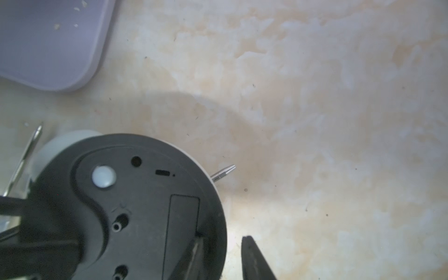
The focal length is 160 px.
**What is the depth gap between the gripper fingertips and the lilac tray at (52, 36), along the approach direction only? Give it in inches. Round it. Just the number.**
3

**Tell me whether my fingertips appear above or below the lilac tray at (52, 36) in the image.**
below

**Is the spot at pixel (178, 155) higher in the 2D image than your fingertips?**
yes

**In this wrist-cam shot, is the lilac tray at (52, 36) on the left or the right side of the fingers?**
left

